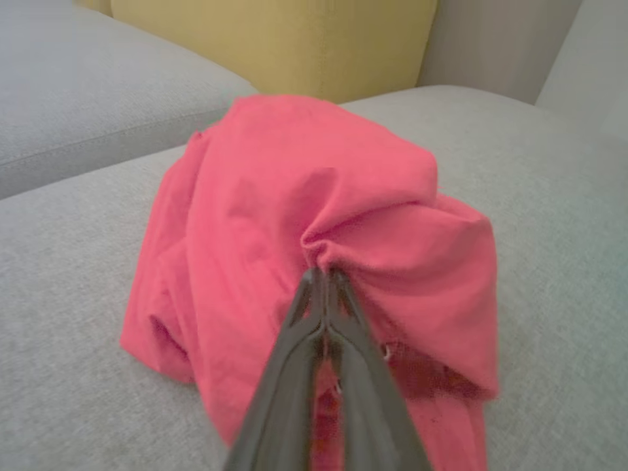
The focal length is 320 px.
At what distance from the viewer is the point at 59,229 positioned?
8.02 inches

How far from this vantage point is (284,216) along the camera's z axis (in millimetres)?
102

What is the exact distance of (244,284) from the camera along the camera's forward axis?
10.4 cm

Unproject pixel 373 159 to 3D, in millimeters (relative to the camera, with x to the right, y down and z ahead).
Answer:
(20, -25, 107)

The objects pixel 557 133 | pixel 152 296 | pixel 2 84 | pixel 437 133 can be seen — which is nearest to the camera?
pixel 152 296

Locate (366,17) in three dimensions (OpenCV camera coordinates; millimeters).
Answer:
(83, -342, 507)

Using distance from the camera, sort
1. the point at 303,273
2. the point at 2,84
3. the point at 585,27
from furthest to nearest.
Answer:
the point at 585,27
the point at 2,84
the point at 303,273

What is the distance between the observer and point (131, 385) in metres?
0.129

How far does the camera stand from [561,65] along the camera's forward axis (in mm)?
687

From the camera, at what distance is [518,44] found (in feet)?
1.846

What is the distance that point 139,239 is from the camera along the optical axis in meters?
0.195

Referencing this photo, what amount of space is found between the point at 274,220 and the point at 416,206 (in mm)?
45

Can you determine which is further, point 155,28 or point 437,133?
point 155,28

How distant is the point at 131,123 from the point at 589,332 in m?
0.510

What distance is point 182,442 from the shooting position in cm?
11.5

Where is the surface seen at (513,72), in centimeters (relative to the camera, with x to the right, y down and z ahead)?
(37.1, -30.4, 58.6)

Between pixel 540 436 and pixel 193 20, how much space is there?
0.888m

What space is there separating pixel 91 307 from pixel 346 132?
5.80 inches

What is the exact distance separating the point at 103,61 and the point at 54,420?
1.894 ft

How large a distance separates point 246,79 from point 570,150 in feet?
1.821

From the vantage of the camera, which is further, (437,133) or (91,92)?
(91,92)

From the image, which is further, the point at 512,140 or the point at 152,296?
the point at 512,140

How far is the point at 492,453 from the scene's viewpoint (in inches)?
4.68
